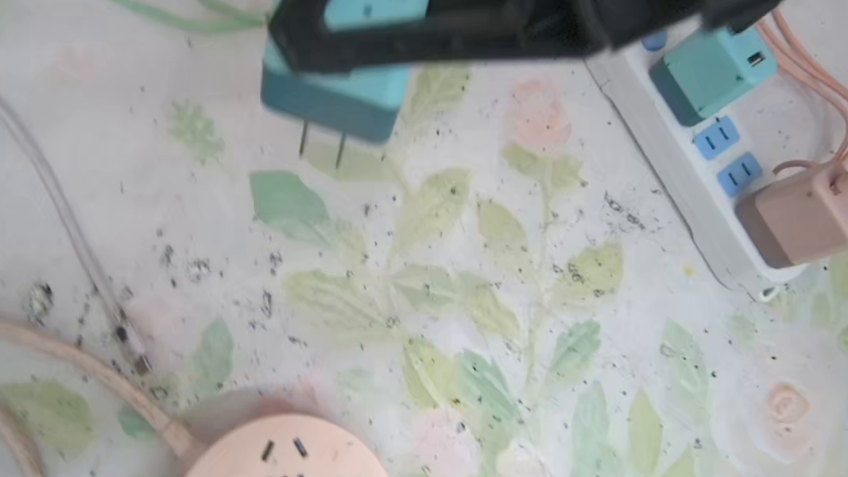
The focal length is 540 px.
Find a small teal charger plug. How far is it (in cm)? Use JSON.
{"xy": [718, 65], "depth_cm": 28.0}
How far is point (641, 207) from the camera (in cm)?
33.1
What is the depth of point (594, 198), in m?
0.32
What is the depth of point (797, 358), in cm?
33.5
